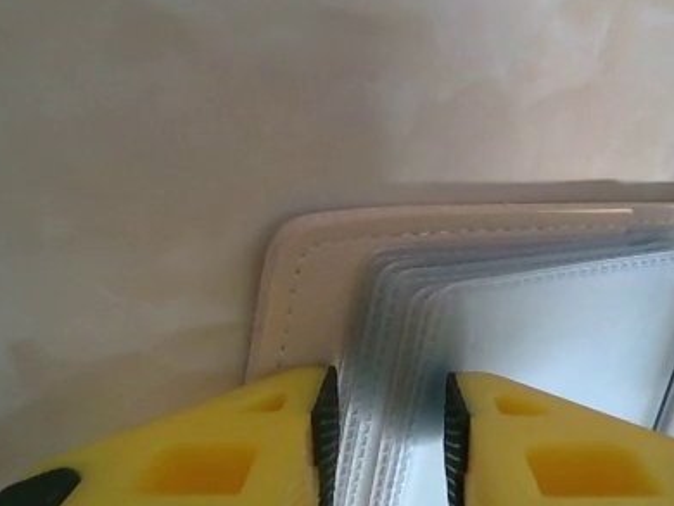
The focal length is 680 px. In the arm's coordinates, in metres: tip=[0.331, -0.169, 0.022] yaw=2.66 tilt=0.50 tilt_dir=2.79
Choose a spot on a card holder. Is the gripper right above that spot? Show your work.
Card holder: at (299, 287)
Where the gripper would land: (369, 370)
Gap right in the image ≈ -0.011 m
Gap up in the image ≈ 0.018 m
Image right, in the arm's axes = (cos(yaw), sin(yaw)) = (cos(2.66), sin(2.66)) = (-0.886, 0.463)
Image up, in the arm's axes = (-sin(yaw), cos(yaw)) = (-0.463, -0.886)
Move = gap right × image right + gap up × image up = -0.011 × (-0.886, 0.463) + 0.018 × (-0.463, -0.886) = (0.001, -0.021) m
New position = tip + move = (0.331, -0.169) + (0.001, -0.021) = (0.332, -0.190) m
Length of the move = √(0.001² + (-0.021)²) = 0.021 m
Lined up (within 0.02 m)? 0.021 ≥ 0.02, so no
